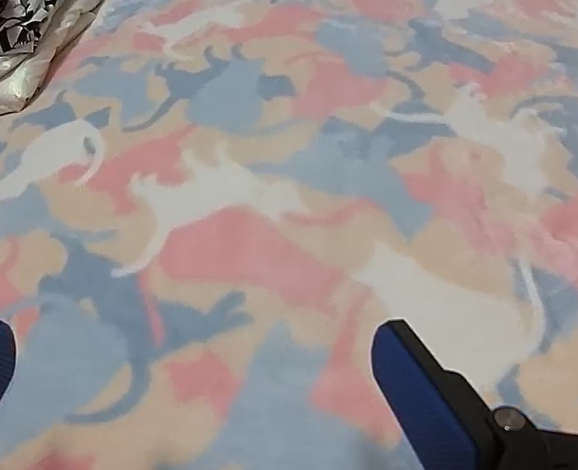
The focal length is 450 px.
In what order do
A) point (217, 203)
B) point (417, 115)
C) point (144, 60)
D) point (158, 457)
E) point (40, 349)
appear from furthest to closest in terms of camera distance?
point (144, 60)
point (417, 115)
point (217, 203)
point (40, 349)
point (158, 457)

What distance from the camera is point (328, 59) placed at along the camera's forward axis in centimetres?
42.9

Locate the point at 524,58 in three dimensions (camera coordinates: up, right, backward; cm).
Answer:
(17.8, 26.5, -41.0)

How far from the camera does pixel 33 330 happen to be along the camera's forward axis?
268mm

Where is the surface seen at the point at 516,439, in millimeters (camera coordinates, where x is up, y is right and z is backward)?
(-39, 45, -71)

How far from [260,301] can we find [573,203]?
0.831 feet

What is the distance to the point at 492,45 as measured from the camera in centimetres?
42.7

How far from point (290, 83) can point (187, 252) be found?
0.667 ft

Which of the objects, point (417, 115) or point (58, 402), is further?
point (417, 115)

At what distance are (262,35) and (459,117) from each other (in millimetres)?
240

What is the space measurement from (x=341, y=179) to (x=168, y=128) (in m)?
0.168

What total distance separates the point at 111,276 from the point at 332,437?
7.26 inches

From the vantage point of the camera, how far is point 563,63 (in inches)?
15.69

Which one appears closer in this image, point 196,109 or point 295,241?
point 295,241

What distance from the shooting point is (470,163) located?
13.19 inches

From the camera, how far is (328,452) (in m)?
0.216

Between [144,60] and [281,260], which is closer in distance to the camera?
[281,260]

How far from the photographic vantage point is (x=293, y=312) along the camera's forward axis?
0.897 feet

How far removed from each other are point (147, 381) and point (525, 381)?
0.739ft

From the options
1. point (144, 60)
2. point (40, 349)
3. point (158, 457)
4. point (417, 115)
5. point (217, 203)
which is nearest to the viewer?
point (158, 457)

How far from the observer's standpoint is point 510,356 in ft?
0.795

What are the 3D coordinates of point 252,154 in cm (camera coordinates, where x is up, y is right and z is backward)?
(6.6, -2.9, -36.0)

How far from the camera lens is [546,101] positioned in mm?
371
